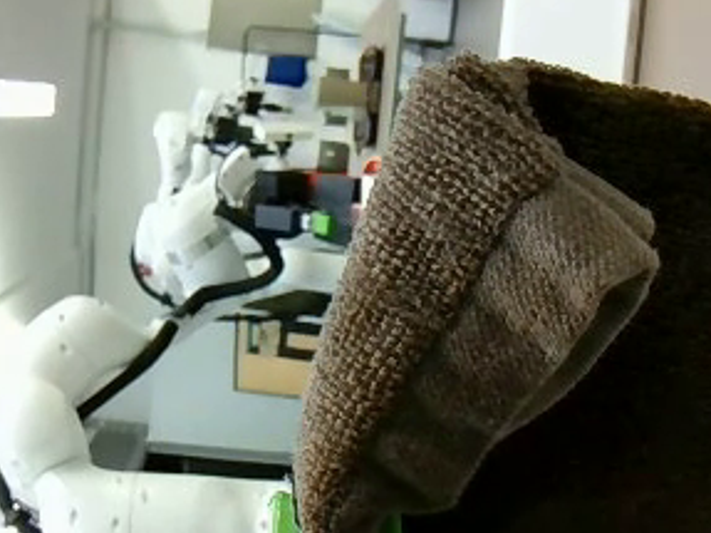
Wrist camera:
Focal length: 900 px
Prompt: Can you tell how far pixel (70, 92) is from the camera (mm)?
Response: 5317 mm

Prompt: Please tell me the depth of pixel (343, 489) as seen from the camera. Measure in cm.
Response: 11.7 cm

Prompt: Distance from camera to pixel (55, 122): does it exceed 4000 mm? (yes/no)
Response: yes

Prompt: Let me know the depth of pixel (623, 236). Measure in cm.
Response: 10.6 cm

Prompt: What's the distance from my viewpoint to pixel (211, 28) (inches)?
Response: 231.4 in

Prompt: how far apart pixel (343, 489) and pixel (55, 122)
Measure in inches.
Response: 209.7 in

